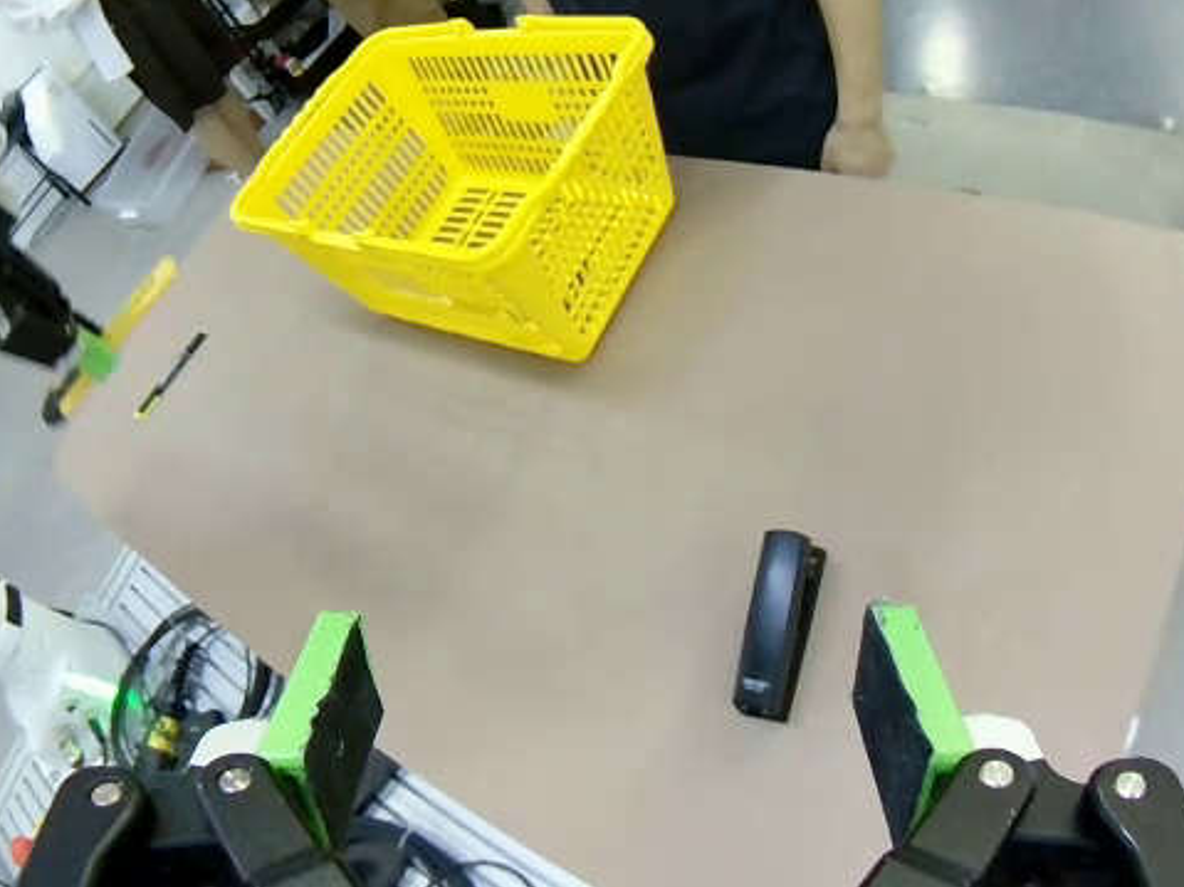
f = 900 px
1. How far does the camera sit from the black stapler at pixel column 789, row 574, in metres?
0.533 m
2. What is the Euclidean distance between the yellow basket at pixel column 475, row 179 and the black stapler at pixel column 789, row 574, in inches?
22.9 in
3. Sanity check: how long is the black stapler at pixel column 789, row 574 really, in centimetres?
11.7 cm
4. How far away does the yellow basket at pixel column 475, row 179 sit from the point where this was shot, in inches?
37.2 in
